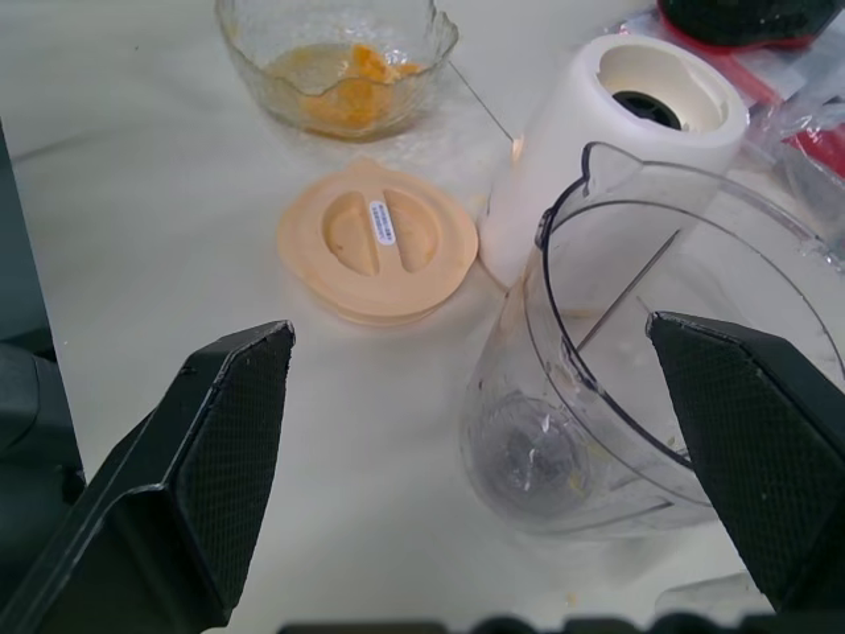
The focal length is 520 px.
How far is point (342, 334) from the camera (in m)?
0.334
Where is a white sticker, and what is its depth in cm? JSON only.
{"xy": [383, 225], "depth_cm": 35.2}
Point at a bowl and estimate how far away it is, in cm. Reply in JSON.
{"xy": [321, 49], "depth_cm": 46.3}
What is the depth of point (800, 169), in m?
0.493
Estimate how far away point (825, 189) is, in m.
0.479
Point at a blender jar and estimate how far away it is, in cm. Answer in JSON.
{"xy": [631, 264], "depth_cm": 24.2}
